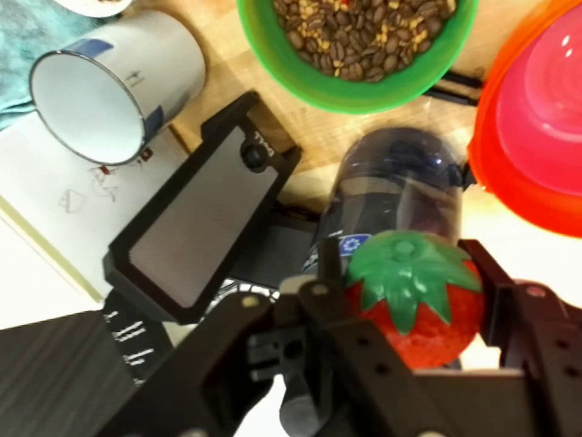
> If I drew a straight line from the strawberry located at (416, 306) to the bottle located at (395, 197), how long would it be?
roughly 0.132 m
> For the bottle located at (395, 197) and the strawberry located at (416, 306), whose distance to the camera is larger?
Farther: the bottle
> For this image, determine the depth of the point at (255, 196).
It's 0.303 m away.
